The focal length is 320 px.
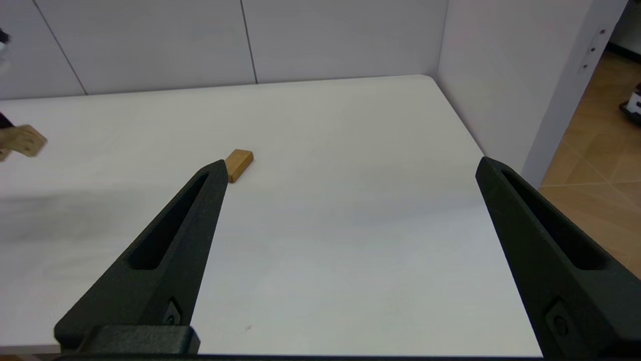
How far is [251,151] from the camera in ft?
1.63

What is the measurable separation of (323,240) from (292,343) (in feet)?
0.36

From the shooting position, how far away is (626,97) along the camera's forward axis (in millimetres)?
2406

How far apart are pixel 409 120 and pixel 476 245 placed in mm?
271

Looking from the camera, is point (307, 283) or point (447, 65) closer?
point (307, 283)

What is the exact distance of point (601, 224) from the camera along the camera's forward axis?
150.4cm

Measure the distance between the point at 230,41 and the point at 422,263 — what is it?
1.879 ft

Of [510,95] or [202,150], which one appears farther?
[202,150]

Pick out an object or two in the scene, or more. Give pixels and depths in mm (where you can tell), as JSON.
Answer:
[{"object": "arched block", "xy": [22, 141]}, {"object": "wooden floor", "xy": [601, 150], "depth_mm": 1940}, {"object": "darker rectangular slab", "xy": [239, 164], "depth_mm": 444}]

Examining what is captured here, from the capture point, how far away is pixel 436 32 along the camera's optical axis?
637 mm

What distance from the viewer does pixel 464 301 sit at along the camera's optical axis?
0.28 m

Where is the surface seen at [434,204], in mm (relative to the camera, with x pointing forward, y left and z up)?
(374, -132, -25)

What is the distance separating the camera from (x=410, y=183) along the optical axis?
0.41 meters

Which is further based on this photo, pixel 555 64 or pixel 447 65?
pixel 447 65

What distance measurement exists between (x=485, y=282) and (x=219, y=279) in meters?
0.25

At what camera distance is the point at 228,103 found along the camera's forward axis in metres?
0.64

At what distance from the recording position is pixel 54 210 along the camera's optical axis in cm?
41.6

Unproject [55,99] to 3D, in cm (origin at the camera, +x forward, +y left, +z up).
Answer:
(72.3, 59.7, 18.9)
